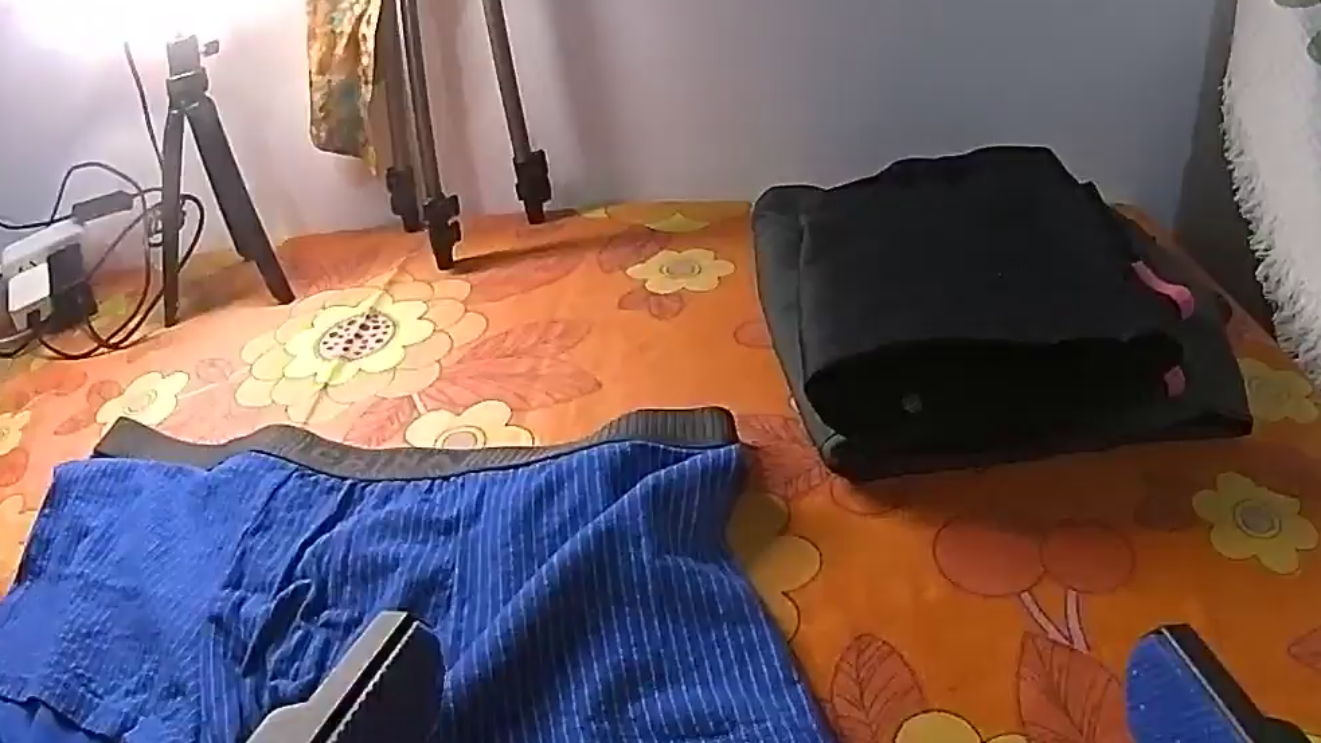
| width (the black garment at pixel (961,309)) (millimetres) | 202 |
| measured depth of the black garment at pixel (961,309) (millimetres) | 350 |
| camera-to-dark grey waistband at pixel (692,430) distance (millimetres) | 363 |
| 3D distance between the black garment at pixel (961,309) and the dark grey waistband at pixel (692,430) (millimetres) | 129 |
